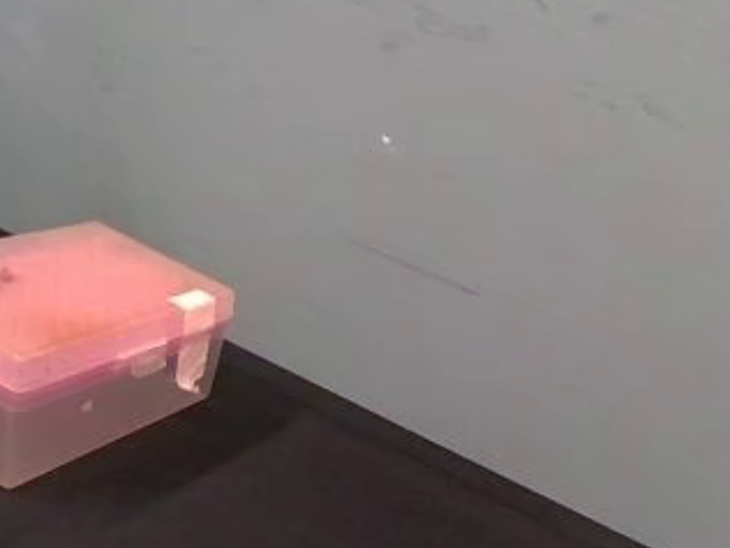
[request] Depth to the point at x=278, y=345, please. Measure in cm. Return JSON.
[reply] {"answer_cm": 82.7}
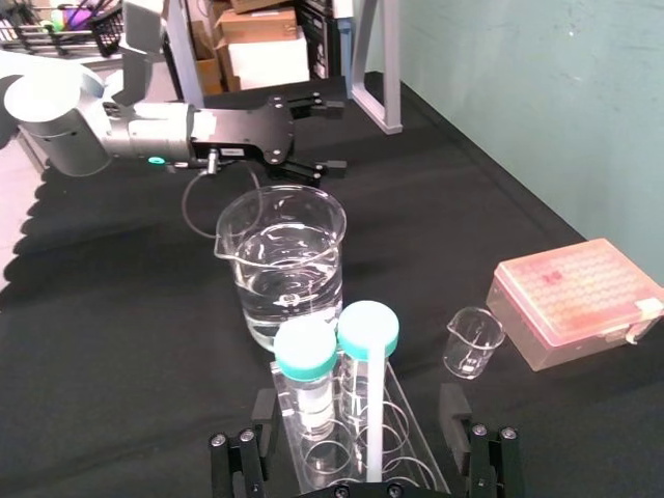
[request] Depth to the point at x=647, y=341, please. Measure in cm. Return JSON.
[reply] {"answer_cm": 36.1}
